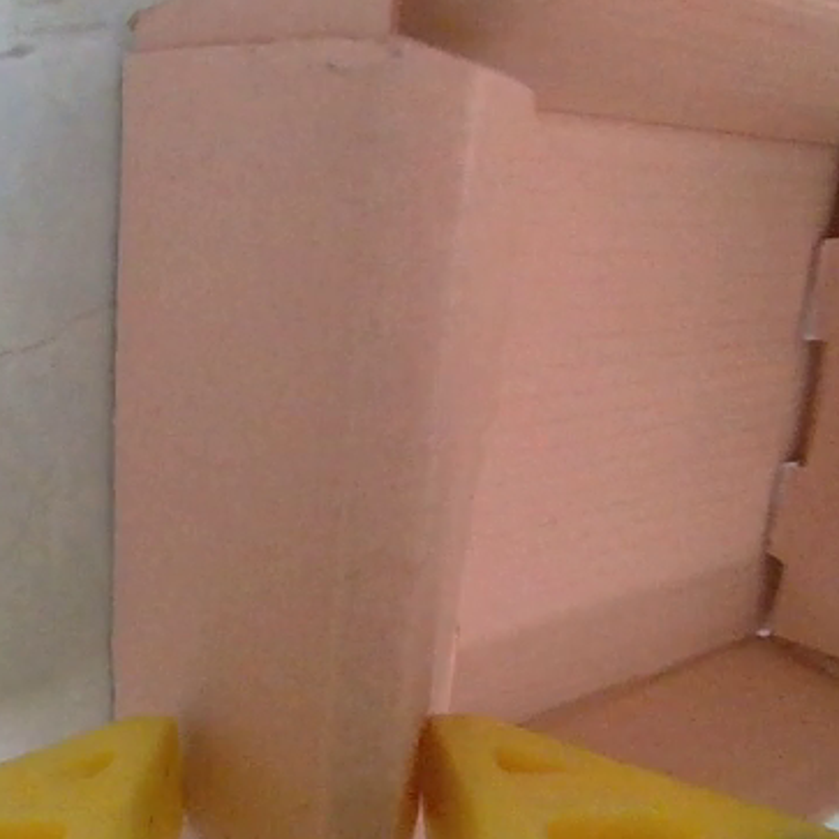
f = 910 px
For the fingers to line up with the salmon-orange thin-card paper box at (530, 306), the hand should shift 3.3 centimetres to the right.
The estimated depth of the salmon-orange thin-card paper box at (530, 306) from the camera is 12.8 centimetres.
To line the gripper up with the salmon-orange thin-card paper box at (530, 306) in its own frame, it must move 3.0 centimetres up.
